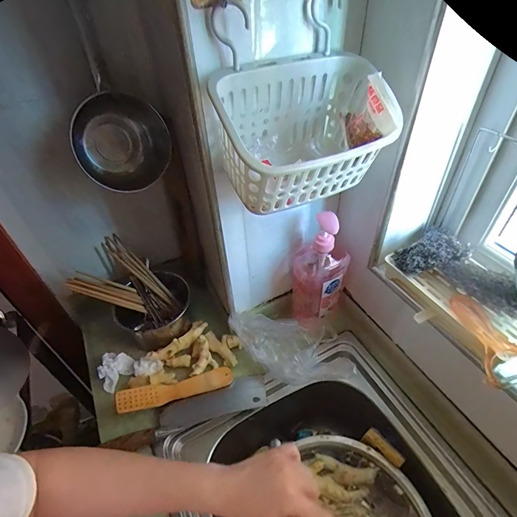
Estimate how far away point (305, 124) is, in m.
0.334
